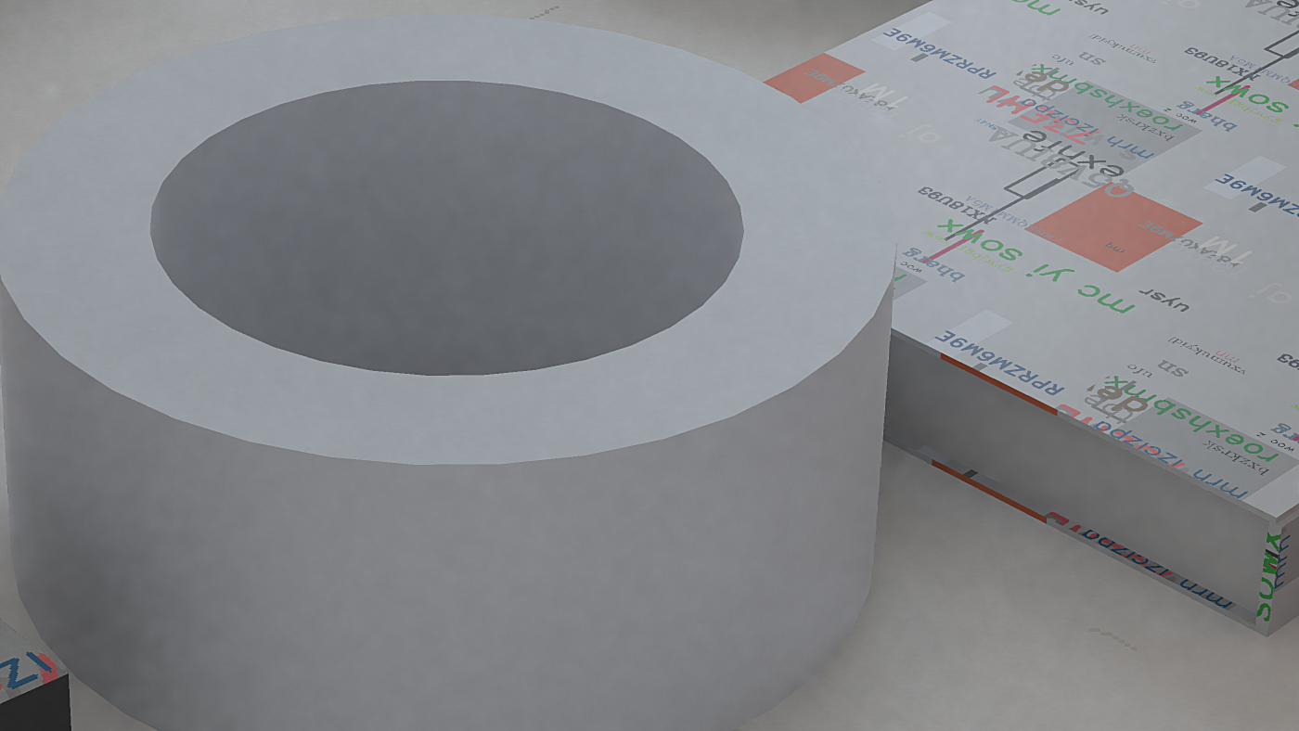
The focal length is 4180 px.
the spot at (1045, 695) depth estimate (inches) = 21
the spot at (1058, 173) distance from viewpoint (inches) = 24
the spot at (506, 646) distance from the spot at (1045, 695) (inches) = 3
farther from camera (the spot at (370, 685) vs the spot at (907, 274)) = spot at (907, 274)
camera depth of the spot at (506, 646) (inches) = 20
